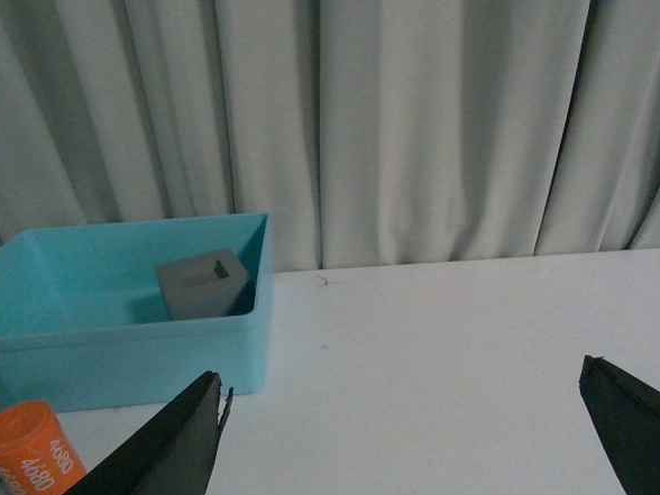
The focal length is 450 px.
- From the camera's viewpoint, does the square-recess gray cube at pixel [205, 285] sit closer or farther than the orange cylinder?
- Farther
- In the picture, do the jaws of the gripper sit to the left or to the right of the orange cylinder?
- Right
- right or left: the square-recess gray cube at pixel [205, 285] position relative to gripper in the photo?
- Left
